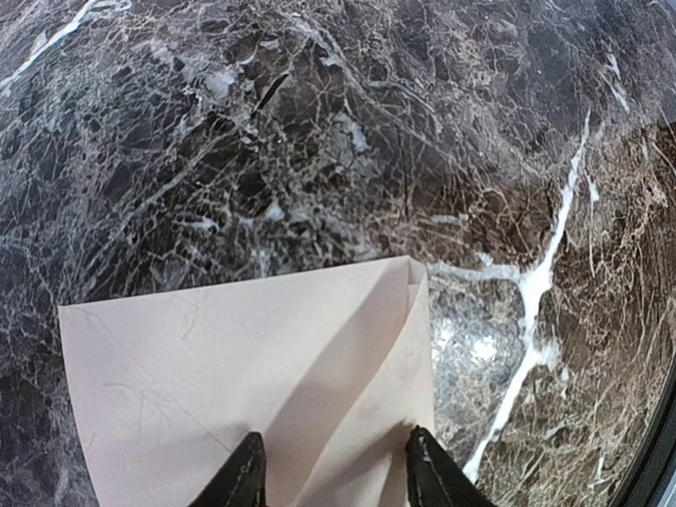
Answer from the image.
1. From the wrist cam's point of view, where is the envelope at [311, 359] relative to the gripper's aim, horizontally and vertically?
left: 0.8 centimeters; up: 1.9 centimeters
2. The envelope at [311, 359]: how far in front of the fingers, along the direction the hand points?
1.7 centimeters
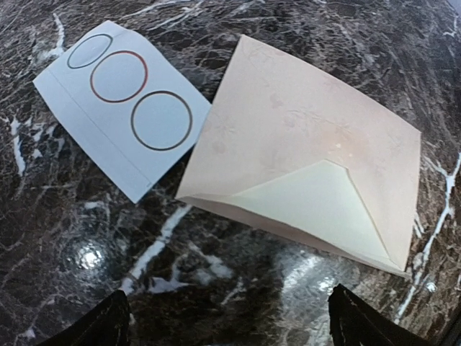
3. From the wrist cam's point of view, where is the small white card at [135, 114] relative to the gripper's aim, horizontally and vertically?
left: 5.0 centimeters; up: 6.6 centimeters
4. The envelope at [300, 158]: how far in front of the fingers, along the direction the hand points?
6.6 centimeters
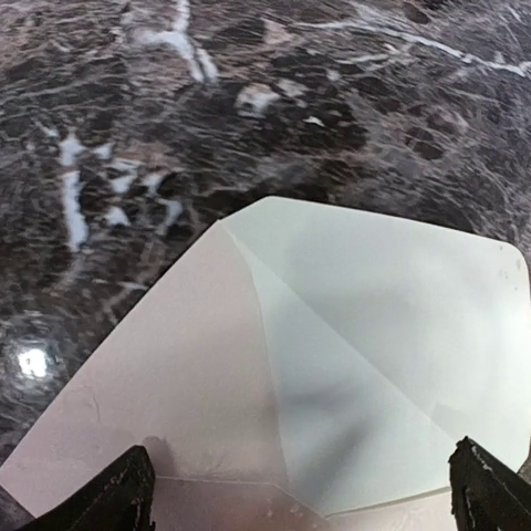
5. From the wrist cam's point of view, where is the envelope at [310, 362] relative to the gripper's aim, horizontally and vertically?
right: 0.2 centimeters; up: 1.4 centimeters
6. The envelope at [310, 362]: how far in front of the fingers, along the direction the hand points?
3.0 centimeters
